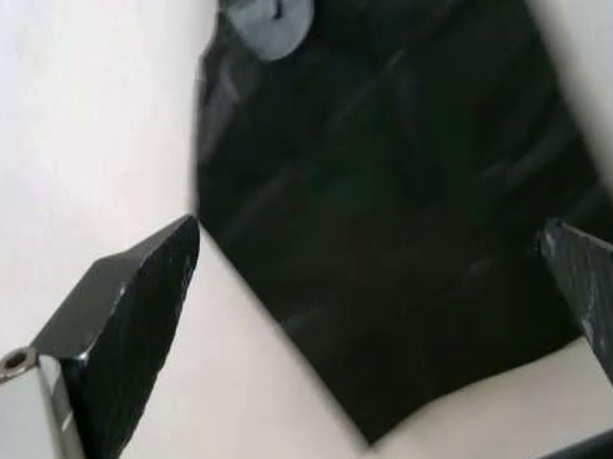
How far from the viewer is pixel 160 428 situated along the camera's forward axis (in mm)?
585

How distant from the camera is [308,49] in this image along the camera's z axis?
0.296 m

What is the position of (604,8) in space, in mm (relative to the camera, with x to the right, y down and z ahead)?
(214, -119, 277)

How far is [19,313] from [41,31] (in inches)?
11.77

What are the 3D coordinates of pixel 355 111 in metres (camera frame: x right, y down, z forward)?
(0.038, -0.069, 0.312)

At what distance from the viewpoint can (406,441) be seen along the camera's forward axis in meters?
0.494

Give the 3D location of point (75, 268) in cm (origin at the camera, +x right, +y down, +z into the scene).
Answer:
(-27.4, 3.4, 49.2)

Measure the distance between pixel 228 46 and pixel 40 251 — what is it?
34.0 centimetres

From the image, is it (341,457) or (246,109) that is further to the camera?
(341,457)

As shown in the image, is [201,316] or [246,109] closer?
[246,109]

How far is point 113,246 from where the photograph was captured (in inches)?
18.41

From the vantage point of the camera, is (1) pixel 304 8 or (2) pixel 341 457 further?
(2) pixel 341 457

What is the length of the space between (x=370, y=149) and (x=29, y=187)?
1.260 feet

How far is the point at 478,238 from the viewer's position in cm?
33.9

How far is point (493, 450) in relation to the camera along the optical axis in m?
0.469

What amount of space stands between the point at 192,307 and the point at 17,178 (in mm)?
217

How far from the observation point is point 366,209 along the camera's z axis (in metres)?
0.345

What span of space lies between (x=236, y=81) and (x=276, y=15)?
0.161ft

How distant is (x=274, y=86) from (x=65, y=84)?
0.765ft

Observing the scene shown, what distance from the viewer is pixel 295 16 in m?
0.287

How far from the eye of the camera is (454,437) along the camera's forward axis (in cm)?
47.3
